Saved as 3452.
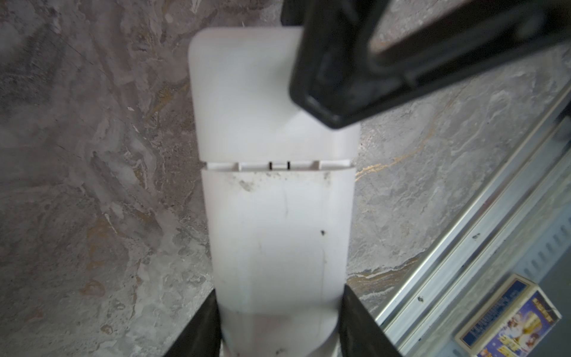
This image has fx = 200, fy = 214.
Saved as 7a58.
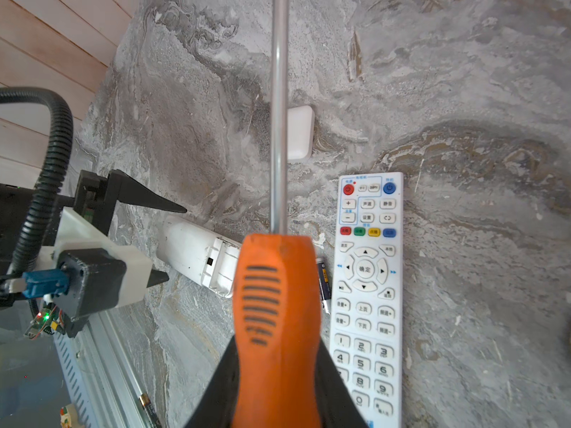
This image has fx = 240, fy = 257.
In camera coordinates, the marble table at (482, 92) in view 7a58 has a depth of 7.4 inches.
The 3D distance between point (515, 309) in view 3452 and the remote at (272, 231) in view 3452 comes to 10.8 inches.
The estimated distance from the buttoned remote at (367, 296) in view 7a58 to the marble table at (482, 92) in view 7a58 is 6.6 inches.
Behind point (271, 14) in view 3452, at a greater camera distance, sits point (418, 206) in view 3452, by 1.7 inches.
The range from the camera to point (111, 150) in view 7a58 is 16.3 inches.
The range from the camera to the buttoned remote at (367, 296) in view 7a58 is 7.0 inches.
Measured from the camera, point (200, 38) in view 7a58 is 14.0 inches away.
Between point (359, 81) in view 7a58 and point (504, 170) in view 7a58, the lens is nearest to point (504, 170) in view 7a58.
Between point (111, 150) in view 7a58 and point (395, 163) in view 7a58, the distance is 18.2 inches.
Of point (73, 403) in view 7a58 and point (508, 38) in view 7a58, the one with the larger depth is point (73, 403) in view 7a58.
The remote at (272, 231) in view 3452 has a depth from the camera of 2.8 inches.
